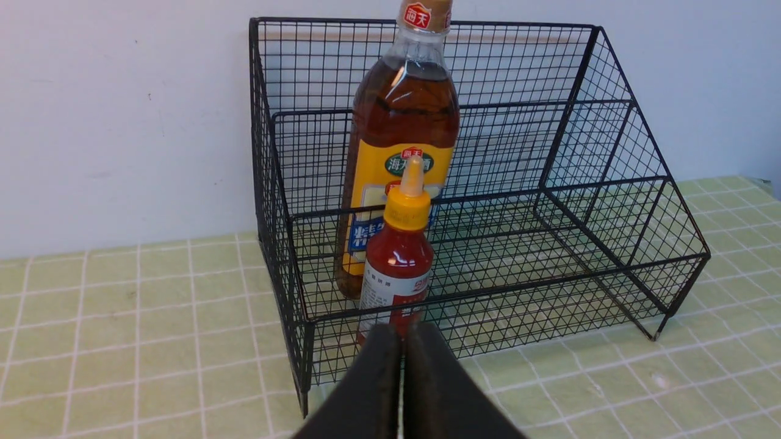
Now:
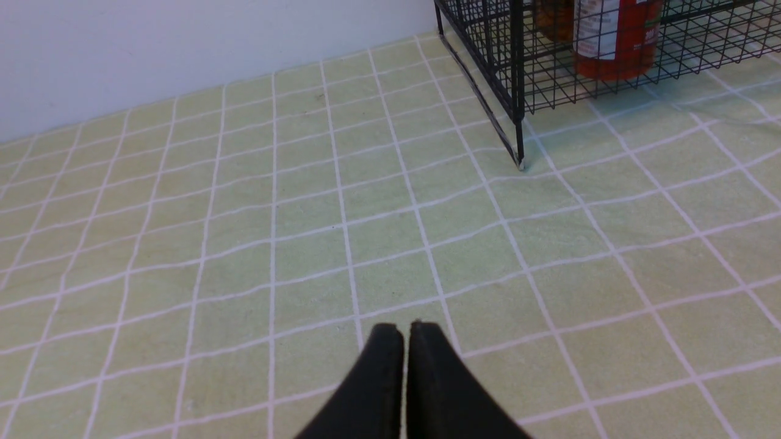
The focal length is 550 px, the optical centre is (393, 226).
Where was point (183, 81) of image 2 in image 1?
out of view
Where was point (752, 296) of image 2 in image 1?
out of view
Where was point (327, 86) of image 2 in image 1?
[141, 281]
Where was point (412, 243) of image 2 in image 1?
out of view
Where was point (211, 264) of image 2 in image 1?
out of view
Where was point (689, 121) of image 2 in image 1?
hidden
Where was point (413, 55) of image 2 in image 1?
[232, 258]
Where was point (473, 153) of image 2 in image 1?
[268, 394]
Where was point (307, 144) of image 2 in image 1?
[109, 357]
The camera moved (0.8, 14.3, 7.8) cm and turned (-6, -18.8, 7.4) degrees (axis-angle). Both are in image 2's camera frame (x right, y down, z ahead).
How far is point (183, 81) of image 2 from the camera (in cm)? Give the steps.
Match in image 1: out of view, so can't triangulate
Depth by eye ≈ 54.4 cm
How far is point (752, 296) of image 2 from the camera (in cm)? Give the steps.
Match in image 1: out of view, so can't triangulate
Depth by eye ≈ 26.7 cm
